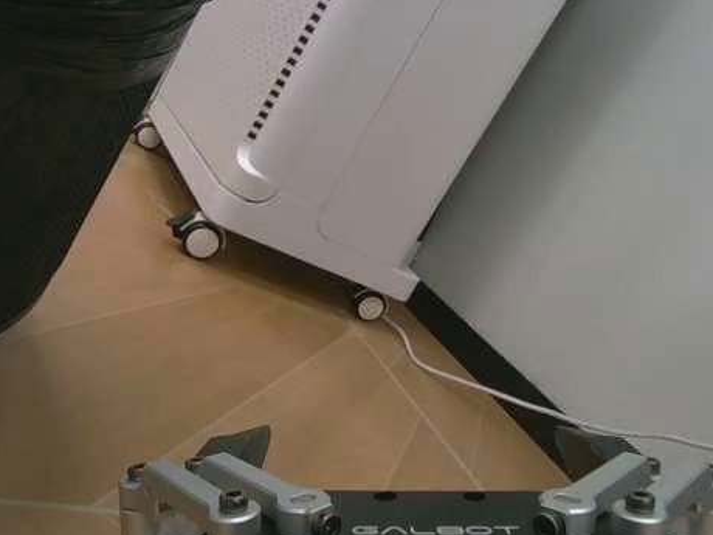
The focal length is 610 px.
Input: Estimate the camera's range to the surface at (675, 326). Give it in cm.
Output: 75.4 centimeters
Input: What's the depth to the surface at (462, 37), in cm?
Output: 76.8 centimeters
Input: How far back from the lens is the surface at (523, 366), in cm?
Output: 91.8 centimeters
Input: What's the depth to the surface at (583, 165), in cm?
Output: 95.9 centimeters
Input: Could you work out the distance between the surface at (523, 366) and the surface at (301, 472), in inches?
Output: 21.0 inches
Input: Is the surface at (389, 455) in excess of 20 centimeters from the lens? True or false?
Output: true
